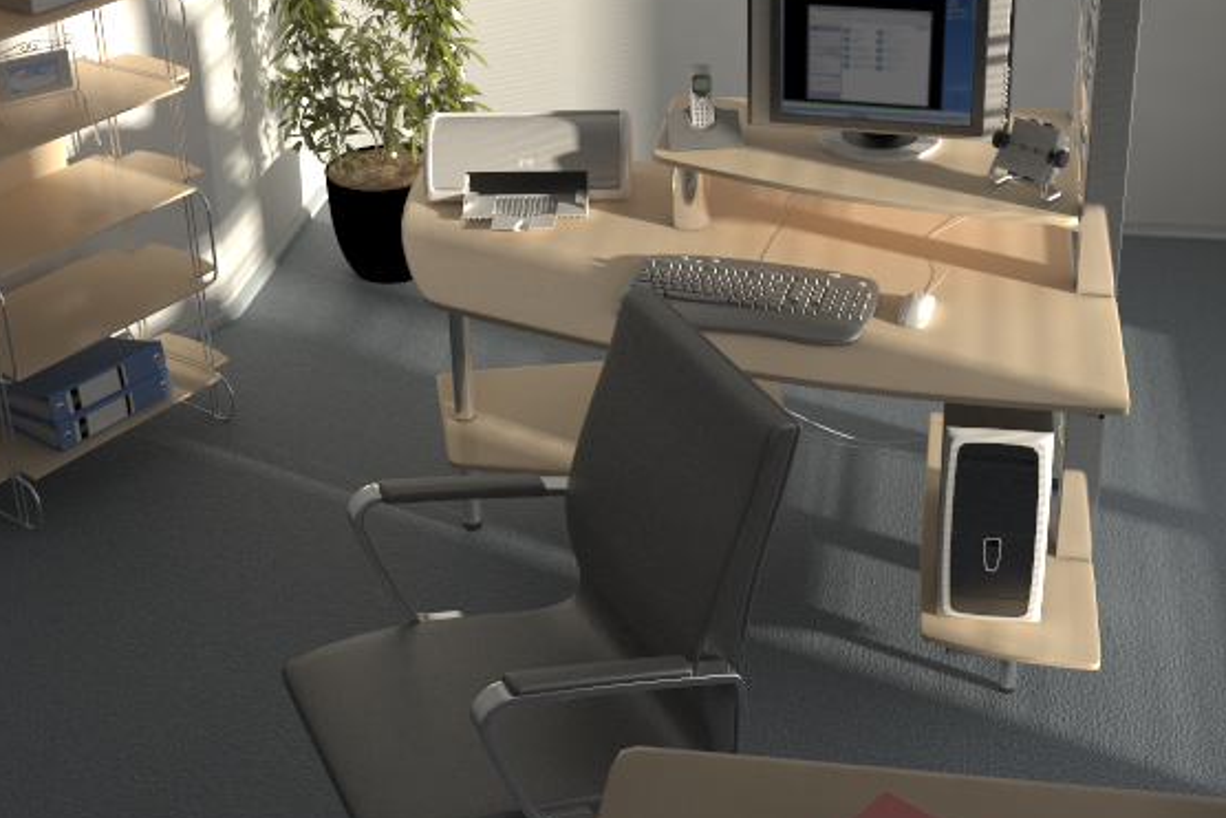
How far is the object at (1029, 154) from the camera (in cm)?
370.4
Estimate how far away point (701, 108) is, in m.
3.921
